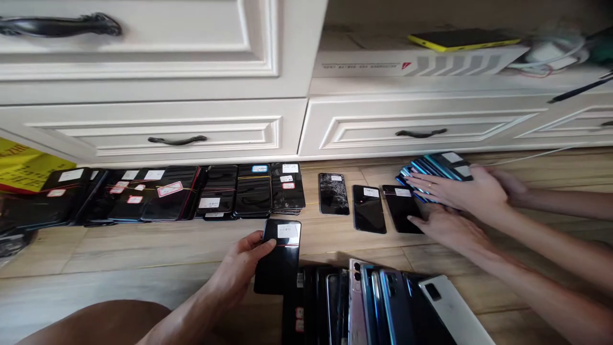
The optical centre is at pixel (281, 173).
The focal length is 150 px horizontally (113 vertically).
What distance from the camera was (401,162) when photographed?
0.505 metres

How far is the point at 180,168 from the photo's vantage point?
1.184 feet

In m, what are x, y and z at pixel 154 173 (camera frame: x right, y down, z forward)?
(-0.294, 0.001, 0.346)

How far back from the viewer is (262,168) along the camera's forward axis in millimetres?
369

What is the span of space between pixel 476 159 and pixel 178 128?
0.699 meters

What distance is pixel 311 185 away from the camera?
0.444 metres

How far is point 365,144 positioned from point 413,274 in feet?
1.278

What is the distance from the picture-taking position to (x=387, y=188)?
1.448 feet

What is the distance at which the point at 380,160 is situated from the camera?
1.662ft

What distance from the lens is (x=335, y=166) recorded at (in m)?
0.491

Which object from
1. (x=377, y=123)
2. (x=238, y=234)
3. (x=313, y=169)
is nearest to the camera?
(x=377, y=123)

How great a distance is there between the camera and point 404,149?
1.205ft

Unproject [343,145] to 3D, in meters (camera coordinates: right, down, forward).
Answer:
(0.145, -0.085, 0.348)

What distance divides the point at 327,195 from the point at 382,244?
0.192m

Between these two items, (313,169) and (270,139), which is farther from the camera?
(313,169)

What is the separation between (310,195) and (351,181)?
0.144m

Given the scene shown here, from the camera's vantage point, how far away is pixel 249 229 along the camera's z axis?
1.250 ft

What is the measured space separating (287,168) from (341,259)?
30.5 cm

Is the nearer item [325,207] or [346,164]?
[325,207]

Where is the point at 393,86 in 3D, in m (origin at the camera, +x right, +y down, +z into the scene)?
(0.194, -0.199, 0.258)

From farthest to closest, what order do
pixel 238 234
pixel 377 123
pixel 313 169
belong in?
pixel 313 169 → pixel 238 234 → pixel 377 123

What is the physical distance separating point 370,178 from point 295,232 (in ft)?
1.077
